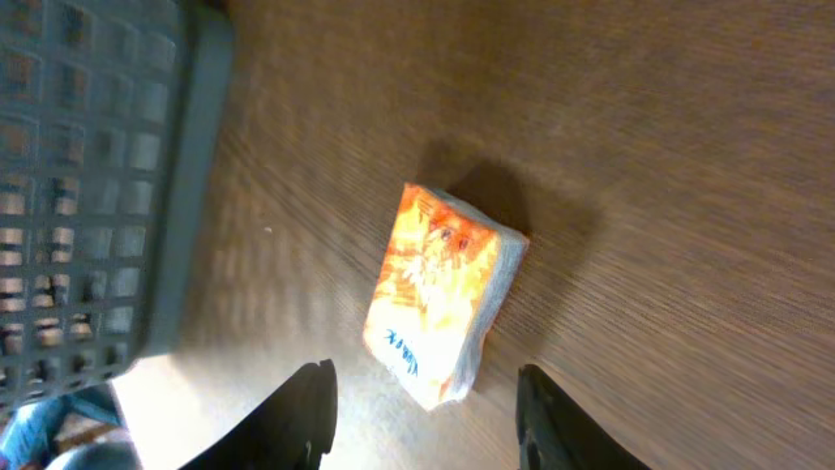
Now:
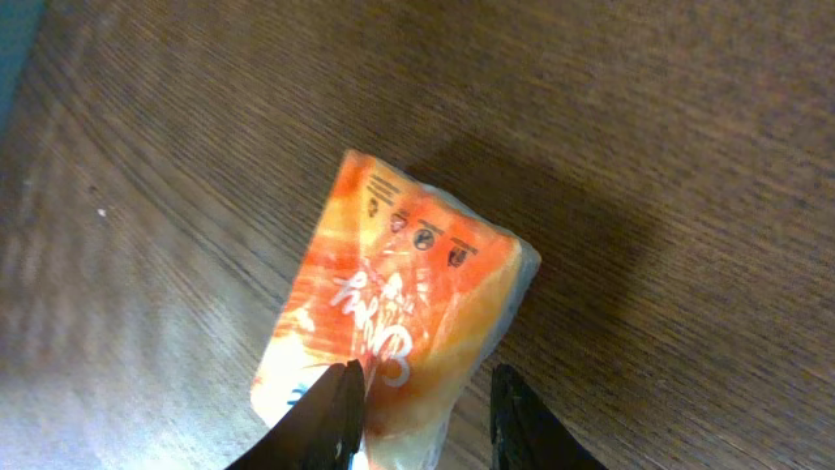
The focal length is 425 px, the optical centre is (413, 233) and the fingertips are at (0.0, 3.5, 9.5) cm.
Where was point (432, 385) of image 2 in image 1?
[457, 319]
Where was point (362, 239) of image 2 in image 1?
[416, 237]
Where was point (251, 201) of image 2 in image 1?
[357, 215]
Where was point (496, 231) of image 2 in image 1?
[485, 227]
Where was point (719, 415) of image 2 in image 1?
[643, 336]
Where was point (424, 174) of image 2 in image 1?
[458, 190]
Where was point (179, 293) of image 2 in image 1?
[319, 279]
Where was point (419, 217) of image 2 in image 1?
[443, 222]
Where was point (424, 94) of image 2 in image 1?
[456, 136]
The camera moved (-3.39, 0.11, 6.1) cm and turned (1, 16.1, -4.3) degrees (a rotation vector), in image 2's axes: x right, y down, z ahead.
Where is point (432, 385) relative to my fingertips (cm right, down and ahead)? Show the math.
Match in image 1: (457, 319)
Lens distortion: small
Without the rotation = (457, 319) rotated by (-1, -16.1, 4.3) degrees = (330, 327)
Disparity in x = 330 - 432 = -102 px
Pixels from centre = 330 - 413 = -83 px
Depth = (focal length * move right - pixels from centre * move ahead) / disparity = (425 * (-3.39) - (-83) * 6.1) / (-102) = (-1440.75 - (-506.3)) / (-102) = -934.45 / (-102) = 9.2 cm
Right of the camera = (x - centre x) * depth / focal length = (432 - 413) * 9.2 / 425 = 0.4 cm
Down from the camera = (y - centre y) * depth / focal length = (385 - 233) * 9.2 / 425 = 3.3 cm
Offset = (right, down, depth) - fingertips = (0.4, 3.3, 9.2) - (0.0, 3.5, 9.5) = (0.4, -0.2, -0.3) cm
Would the fingertips close on that exact spot? yes
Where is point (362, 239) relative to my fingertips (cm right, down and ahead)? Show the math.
Match in image 1: (416, 237)
Lens distortion: small
Without the rotation = (416, 237) rotated by (-1, -16.1, 4.3) degrees = (293, 240)
Disparity in x = 293 - 362 = -69 px
Pixels from centre = 293 - 413 = -120 px
Depth = (focal length * move right - pixels from centre * move ahead) / disparity = (425 * (-3.39) - (-120) * 6.1) / (-69) = (-1440.75 - (-732)) / (-69) = -708.75 / (-69) = 10.3 cm
Right of the camera = (x - centre x) * depth / focal length = (362 - 413) * 10.3 / 425 = -1.2 cm
Down from the camera = (y - centre y) * depth / focal length = (239 - 233) * 10.3 / 425 = 0.1 cm
Offset = (right, down, depth) - fingertips = (-1.2, 0.1, 10.3) - (0.0, 3.5, 9.5) = (-1.2, -3.4, 0.8) cm
Would the fingertips close on that exact spot? no
